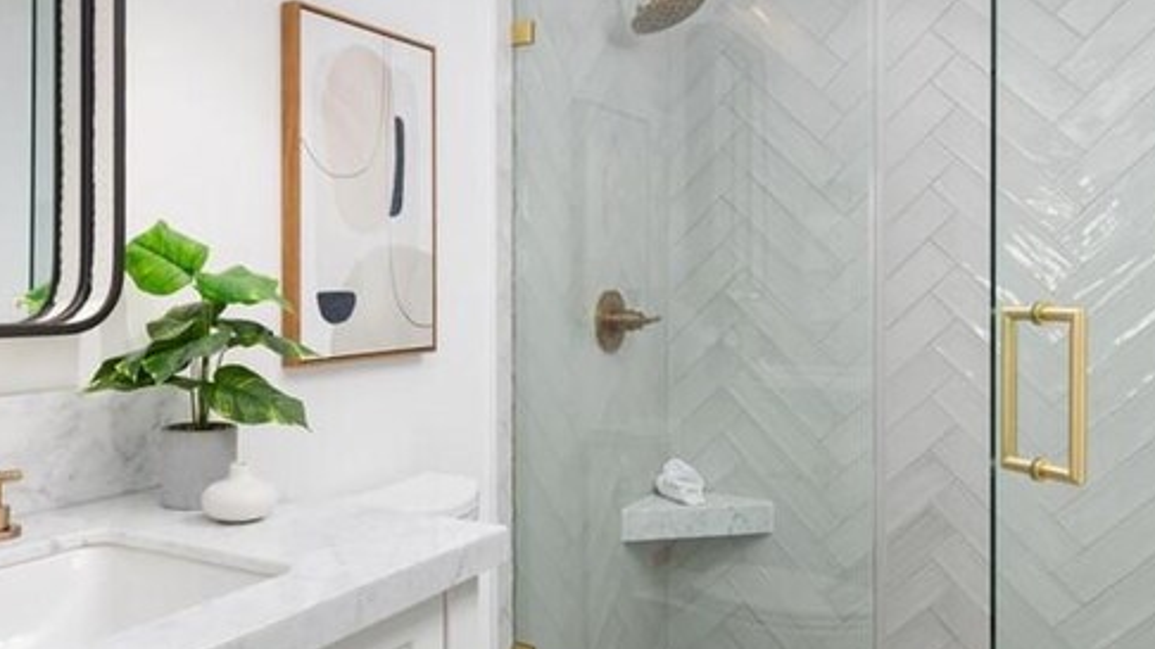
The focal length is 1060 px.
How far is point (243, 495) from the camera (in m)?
1.275
